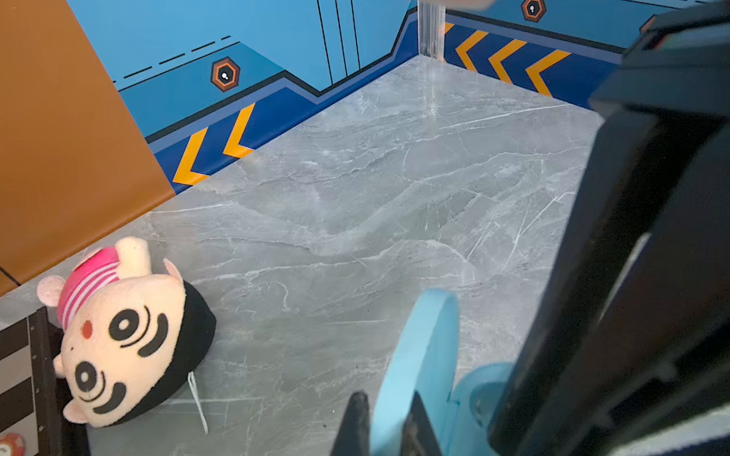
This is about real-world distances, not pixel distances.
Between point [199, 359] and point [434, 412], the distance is 29.6 centimetres.
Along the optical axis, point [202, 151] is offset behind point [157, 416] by 23.0 centimetres.
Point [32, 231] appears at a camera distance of 48.1 centimetres.
